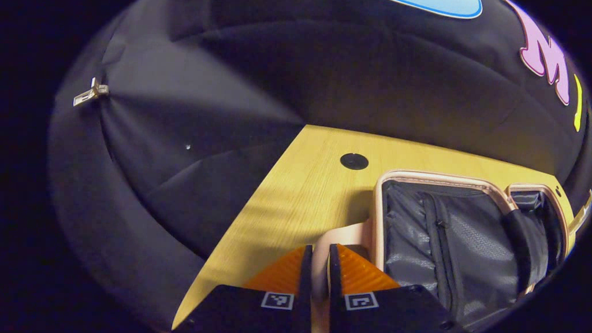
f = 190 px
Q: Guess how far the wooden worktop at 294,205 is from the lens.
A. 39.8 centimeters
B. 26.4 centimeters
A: B. 26.4 centimeters
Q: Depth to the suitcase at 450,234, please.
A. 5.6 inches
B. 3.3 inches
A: A. 5.6 inches
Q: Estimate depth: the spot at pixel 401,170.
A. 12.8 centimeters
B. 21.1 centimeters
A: B. 21.1 centimeters
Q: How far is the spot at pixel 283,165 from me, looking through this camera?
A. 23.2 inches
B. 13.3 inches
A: B. 13.3 inches
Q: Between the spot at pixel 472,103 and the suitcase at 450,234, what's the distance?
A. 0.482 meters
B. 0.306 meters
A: B. 0.306 meters
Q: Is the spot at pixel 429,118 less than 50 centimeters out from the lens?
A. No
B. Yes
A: B. Yes
